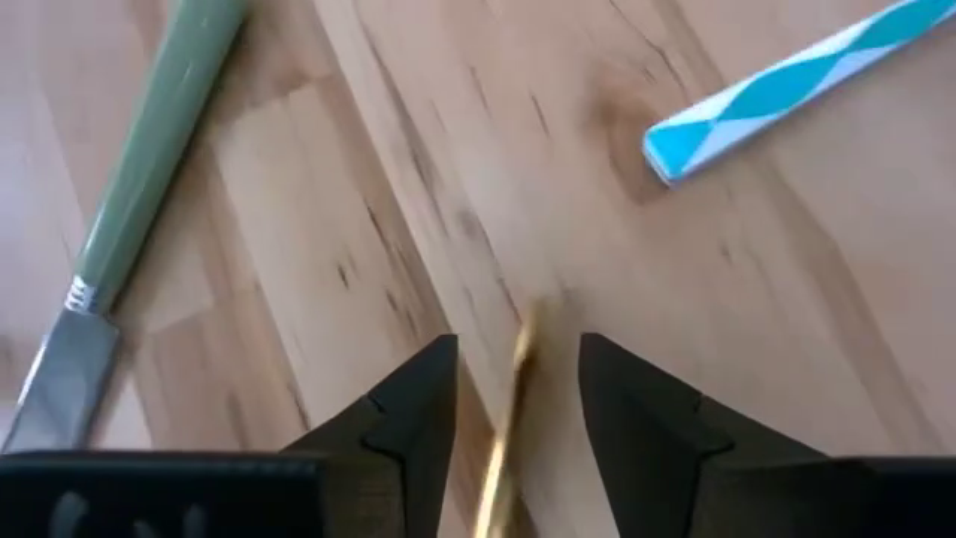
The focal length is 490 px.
In a mirrored copy of this image, which would be further right, the green handle near (181,99) or the teal-striped handle near (698,133)? the green handle
If the aim is to nudge the teal-striped handle near (698,133) so it ends up further from the green handle near (181,99), should the gripper contact the teal-striped handle near (698,133) on its right or left side from the camera's perspective? left
